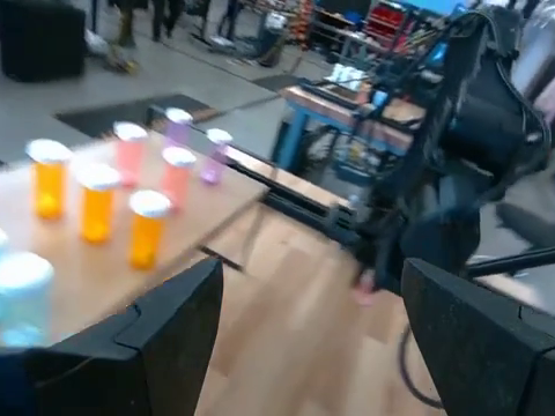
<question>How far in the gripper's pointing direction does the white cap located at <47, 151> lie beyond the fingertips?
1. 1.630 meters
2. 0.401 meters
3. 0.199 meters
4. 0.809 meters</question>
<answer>3.</answer>
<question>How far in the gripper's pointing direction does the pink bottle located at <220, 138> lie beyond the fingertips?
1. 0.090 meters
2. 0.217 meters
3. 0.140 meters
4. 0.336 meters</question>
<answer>4.</answer>
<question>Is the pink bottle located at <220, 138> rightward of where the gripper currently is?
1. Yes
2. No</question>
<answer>2.</answer>
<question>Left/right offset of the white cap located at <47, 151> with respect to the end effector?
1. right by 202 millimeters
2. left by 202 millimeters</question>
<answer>2.</answer>
